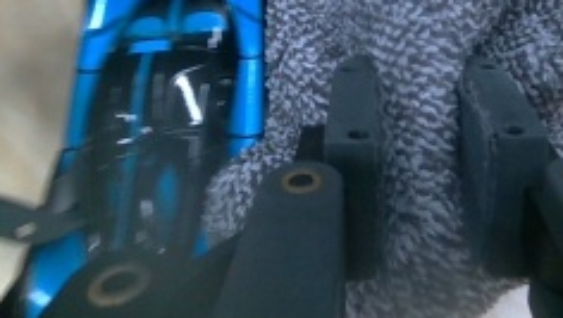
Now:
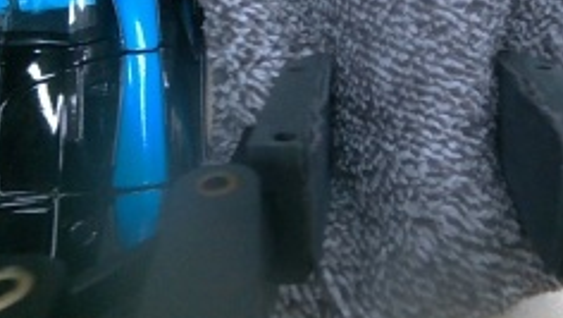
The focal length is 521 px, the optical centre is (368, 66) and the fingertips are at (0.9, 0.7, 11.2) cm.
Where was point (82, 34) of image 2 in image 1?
[217, 47]
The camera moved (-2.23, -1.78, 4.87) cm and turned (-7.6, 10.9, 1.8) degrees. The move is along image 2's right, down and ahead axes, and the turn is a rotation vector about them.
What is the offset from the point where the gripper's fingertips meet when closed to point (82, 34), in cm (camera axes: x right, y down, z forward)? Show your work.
Match in image 1: (217, 47)
Lens distortion: small
Without the rotation = (217, 47) rotated by (7.6, -10.9, -1.8) degrees = (97, -21)
Parallax in y = -21 - 34 = -55 px
Pixels from centre = -21 - 66 = -87 px
Depth = (focal length * move down - pixels from centre * move ahead) / parallax = (521 * (-1.78) - (-87) * 4.87) / (-55) = (-927.38 - (-423.69)) / (-55) = -503.69 / (-55) = 9.2 cm
Right of the camera = (x - centre x) * depth / focal length = (82 - 368) * 9.2 / 521 = -5.1 cm
Down from the camera = (y - centre y) * depth / focal length = (34 - 66) * 9.2 / 521 = -0.6 cm
Offset = (right, down, depth) - fingertips = (-5.1, -0.6, 9.2) - (0.9, 0.7, 11.2) = (-6.0, -1.3, -2.0) cm
If I closed now, would that point be between the fingertips? no
